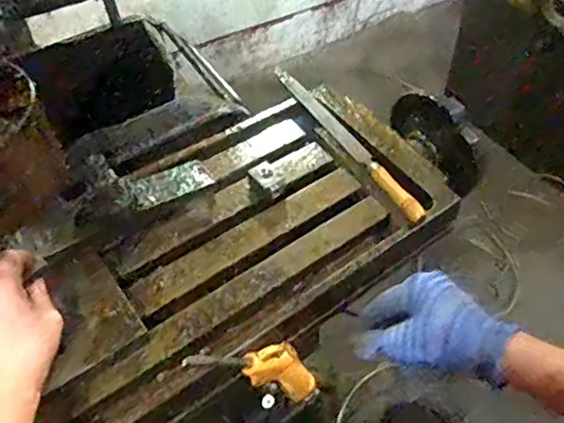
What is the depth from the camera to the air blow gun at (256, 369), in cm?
51.2
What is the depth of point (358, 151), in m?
0.667
